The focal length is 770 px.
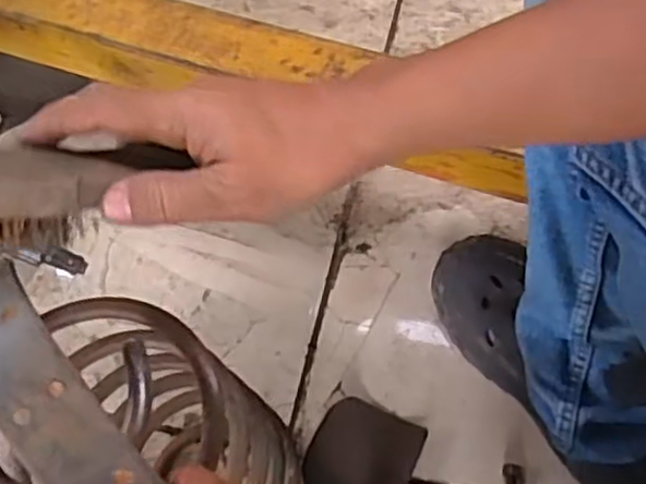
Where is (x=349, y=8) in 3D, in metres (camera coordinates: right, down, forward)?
(0.034, -0.290, 0.935)

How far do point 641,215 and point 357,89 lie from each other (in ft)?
0.576

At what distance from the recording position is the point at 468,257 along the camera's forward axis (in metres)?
0.707

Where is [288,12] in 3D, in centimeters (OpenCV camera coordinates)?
(-4.2, -28.6, 94.4)

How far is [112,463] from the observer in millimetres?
352

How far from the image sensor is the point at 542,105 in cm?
34.8

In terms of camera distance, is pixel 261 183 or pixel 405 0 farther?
pixel 405 0

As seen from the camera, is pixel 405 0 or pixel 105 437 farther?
pixel 405 0

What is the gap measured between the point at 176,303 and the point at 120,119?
448 millimetres

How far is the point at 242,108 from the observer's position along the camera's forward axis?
34.2 cm

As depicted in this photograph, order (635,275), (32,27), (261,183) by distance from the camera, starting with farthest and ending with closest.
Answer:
1. (32,27)
2. (635,275)
3. (261,183)

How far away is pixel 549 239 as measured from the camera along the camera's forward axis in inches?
20.93

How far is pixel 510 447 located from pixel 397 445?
99 mm

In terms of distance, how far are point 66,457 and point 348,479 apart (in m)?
0.379

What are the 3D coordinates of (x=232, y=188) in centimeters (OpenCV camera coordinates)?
(-3.9, -2.4, 33.8)

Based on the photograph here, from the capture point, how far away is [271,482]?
0.593m

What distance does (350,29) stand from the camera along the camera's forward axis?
92.4cm

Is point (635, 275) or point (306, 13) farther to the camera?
point (306, 13)

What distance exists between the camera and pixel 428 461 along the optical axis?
0.686m

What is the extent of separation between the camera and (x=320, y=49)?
689 mm

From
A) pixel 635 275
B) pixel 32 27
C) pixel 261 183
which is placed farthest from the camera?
pixel 32 27

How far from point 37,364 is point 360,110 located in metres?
0.186

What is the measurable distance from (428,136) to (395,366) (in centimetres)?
41.2
